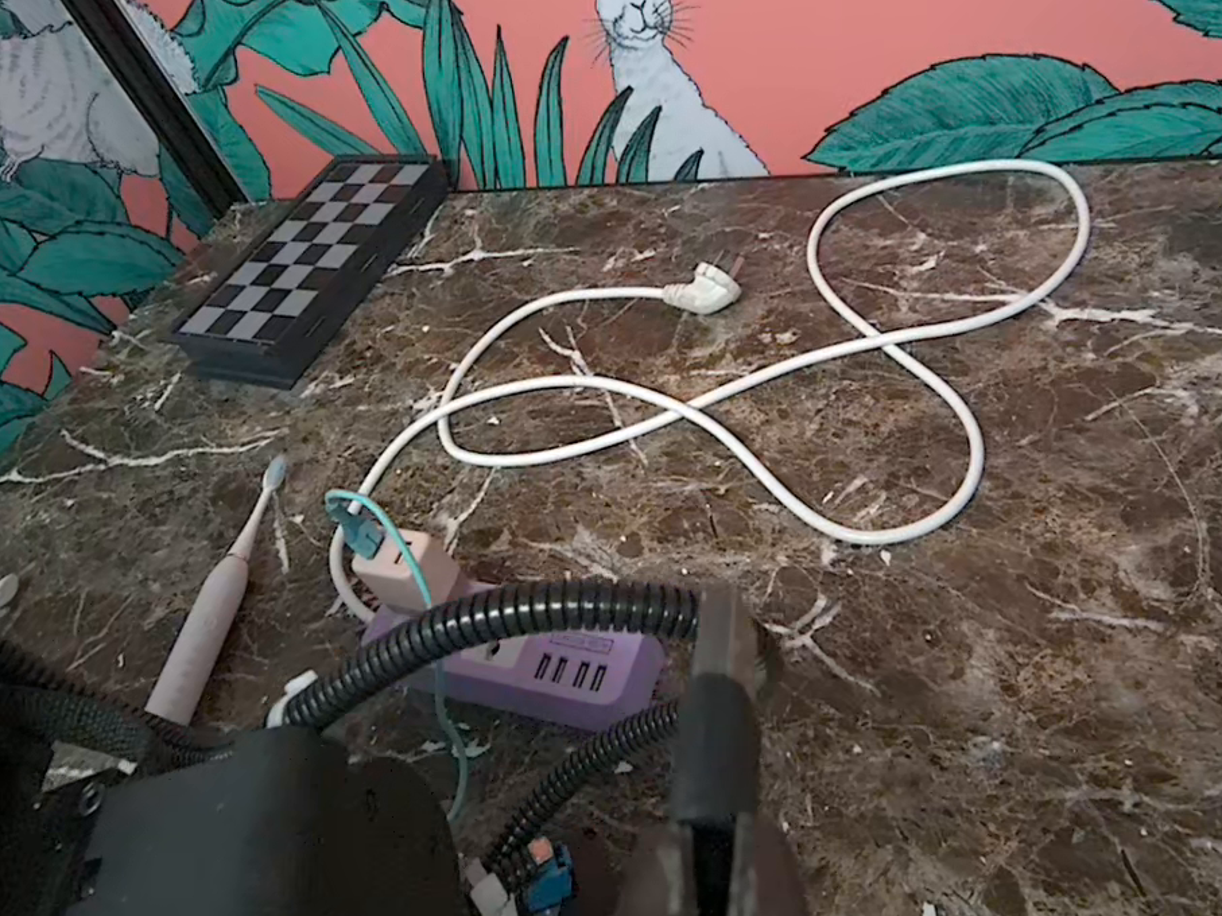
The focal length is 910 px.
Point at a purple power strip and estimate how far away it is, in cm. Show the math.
Position in the image: (581, 682)
Edges: (446, 676), (654, 683)
Size in the image = √((654 − 446)² + (683 − 676)²) = 208 px
Actual size ≈ 10.6 cm
Depth = focal length × actual size ÷ size in the image = 910 × 10.6 ÷ 208 = 46.4 cm
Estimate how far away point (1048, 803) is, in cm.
37.6
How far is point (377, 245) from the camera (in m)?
0.763
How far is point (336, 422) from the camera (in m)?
0.650
